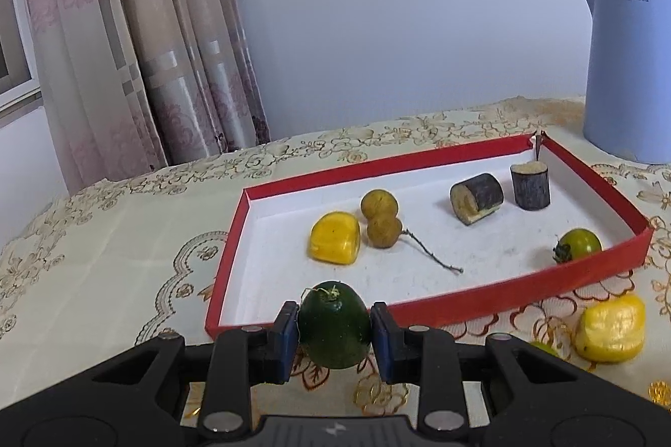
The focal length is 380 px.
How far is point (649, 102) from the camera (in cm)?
30.7
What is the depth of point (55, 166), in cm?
75.7
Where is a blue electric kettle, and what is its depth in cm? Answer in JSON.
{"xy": [638, 109], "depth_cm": 31.9}
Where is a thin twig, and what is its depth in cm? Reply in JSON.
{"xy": [459, 270], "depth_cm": 25.6}
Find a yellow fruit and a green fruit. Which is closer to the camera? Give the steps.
Yellow fruit: pixel (378, 202), depth ≈ 31.1 cm
Green fruit: pixel (333, 318), depth ≈ 12.7 cm
Compare the depths: 12.7 < 31.1
Answer: green fruit
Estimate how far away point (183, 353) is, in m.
0.091
